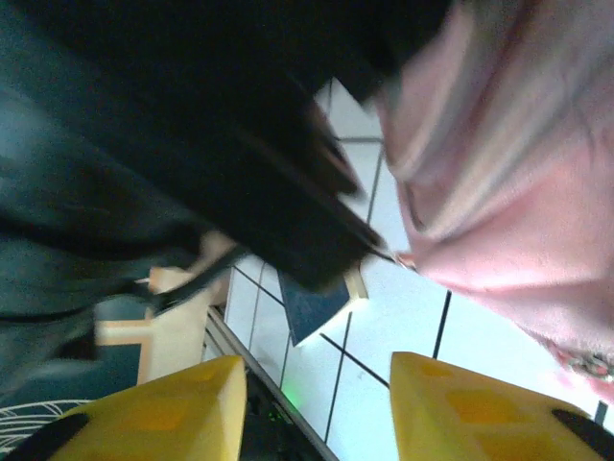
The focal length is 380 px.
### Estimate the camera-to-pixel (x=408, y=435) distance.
Around 3.2 in.

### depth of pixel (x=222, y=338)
Around 25.0 in.

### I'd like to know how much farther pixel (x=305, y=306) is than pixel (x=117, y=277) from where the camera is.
Around 13.1 in.

